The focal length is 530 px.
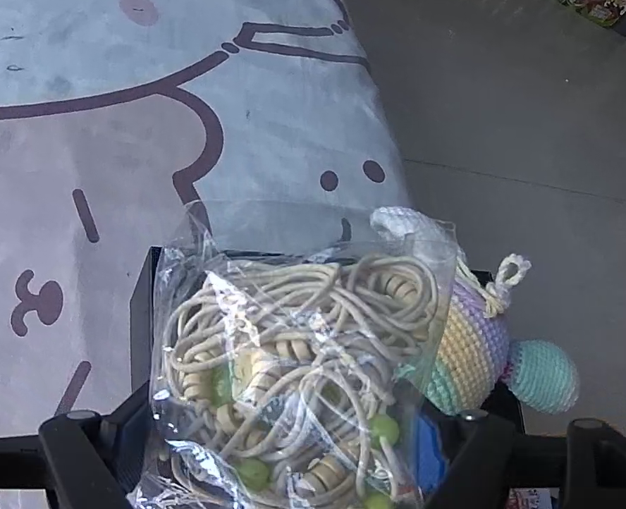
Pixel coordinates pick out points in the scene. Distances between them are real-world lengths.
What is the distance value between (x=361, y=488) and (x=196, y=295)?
0.07 meters

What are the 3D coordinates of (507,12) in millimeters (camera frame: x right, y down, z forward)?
(464, -568, 1089)

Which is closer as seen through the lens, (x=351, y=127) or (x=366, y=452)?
(x=366, y=452)

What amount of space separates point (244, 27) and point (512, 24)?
89.9 cm

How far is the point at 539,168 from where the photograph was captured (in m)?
0.82

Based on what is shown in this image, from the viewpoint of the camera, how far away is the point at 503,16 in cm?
106.4

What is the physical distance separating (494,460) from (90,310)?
0.23m

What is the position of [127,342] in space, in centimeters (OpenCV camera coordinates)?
(-9.6, 4.6, 25.9)

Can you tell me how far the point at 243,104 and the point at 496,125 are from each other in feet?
1.92

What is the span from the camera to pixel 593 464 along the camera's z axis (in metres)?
0.08

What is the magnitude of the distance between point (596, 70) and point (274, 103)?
47.14 inches

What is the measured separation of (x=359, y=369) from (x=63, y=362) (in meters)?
0.18

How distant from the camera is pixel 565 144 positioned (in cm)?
90.4

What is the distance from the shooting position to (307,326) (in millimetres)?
136

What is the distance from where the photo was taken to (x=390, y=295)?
0.477ft

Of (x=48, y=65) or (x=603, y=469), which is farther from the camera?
(x=48, y=65)

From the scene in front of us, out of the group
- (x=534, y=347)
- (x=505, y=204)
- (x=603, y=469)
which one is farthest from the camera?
(x=505, y=204)

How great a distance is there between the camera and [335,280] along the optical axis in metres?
0.14

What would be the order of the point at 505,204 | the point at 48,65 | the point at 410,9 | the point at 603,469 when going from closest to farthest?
the point at 603,469, the point at 48,65, the point at 505,204, the point at 410,9

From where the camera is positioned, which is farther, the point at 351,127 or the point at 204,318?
the point at 351,127

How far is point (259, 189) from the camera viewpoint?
33.8 centimetres

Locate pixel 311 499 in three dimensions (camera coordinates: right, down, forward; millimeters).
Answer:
(0, 60, 120)

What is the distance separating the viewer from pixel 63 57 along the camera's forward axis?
320 mm
